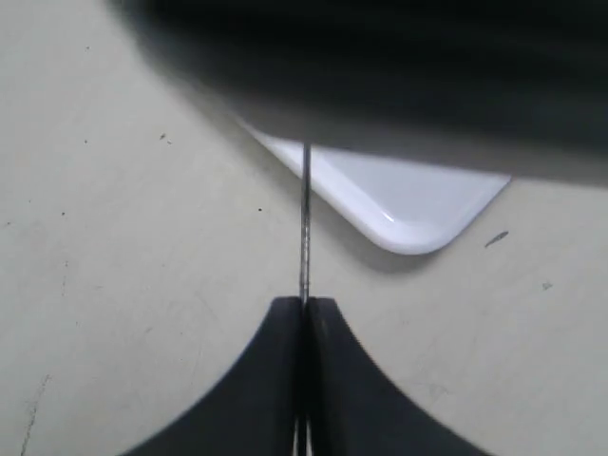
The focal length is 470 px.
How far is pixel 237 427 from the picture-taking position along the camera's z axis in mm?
64

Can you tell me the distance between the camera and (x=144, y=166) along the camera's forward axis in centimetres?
30.8

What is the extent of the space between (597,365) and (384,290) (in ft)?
0.335

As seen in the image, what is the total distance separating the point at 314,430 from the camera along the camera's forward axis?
9.3 centimetres

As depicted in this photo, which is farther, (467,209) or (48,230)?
(48,230)

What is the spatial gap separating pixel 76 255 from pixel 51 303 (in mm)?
34

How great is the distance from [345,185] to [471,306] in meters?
0.092

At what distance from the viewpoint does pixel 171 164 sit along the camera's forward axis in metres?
0.303

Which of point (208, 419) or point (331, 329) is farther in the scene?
point (331, 329)

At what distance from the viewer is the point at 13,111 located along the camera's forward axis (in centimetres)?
35.0

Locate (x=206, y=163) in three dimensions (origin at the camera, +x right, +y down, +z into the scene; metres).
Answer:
(-0.061, -0.027, 0.297)

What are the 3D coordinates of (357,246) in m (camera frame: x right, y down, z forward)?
(0.031, 0.022, 0.260)

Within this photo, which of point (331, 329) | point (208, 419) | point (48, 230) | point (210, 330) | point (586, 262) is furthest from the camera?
point (48, 230)

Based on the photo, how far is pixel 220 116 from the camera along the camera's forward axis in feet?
0.991

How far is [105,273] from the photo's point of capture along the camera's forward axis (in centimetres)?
29.8

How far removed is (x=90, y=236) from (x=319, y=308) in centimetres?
24.5

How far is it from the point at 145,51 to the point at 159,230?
5.10 inches

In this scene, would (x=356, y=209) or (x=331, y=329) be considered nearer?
(x=331, y=329)

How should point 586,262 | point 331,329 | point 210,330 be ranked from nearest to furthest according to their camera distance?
point 331,329 → point 586,262 → point 210,330

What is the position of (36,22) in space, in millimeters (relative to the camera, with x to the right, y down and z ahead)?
(-205, -142, 364)

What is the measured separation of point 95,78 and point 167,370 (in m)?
0.208

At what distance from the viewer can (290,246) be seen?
0.270m

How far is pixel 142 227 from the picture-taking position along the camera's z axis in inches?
11.74
